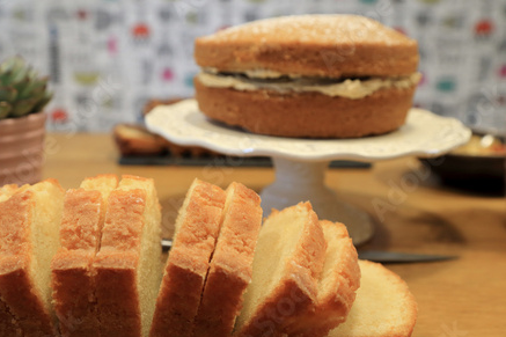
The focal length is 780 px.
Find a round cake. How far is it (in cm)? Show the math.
Pixel: (308, 75)
Edges: (195, 78), (419, 78)
Size in pixels = 419 - 195 = 224 px
Physical size ≈ 17.7 cm
Distance from the camera = focal length × physical size / size in pixels = 780 × 17.7 / 224 = 61.6 cm
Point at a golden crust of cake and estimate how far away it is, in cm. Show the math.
Pixel: (310, 48)
Edges: (195, 45), (417, 48)
Size in pixels = √((417 - 195)² + (48 - 45)²) = 222 px
Physical size ≈ 17.4 cm
Distance from the camera = focal length × physical size / size in pixels = 780 × 17.4 / 222 = 61.1 cm
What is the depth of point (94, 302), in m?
0.450
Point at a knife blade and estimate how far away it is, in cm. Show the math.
Pixel: (373, 255)
Edges: (162, 243), (456, 257)
Size in pixels = √((456 - 162)² + (257 - 243)²) = 294 px
Physical size ≈ 22.0 cm
Distance from the camera = focal length × physical size / size in pixels = 780 × 22.0 / 294 = 58.4 cm
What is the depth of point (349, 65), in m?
0.600
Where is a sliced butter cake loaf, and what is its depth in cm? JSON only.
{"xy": [79, 268], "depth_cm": 43.9}
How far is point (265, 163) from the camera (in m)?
0.829
